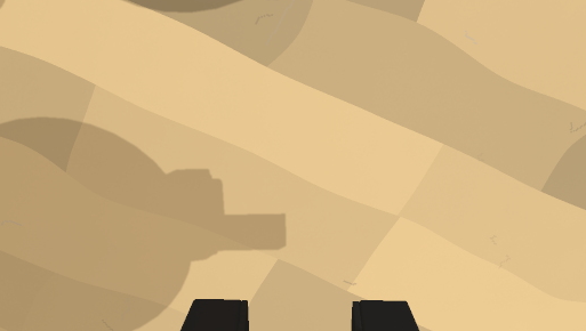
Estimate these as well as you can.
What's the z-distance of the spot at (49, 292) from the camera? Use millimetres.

About 241 millimetres.

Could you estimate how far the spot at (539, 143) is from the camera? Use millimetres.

About 227 millimetres.

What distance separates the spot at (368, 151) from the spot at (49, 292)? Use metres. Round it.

About 0.12 metres.

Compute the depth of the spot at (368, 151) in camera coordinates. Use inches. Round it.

About 9 inches.

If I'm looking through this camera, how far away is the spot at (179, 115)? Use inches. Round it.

About 8 inches.

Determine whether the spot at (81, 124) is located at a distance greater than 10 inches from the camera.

No.

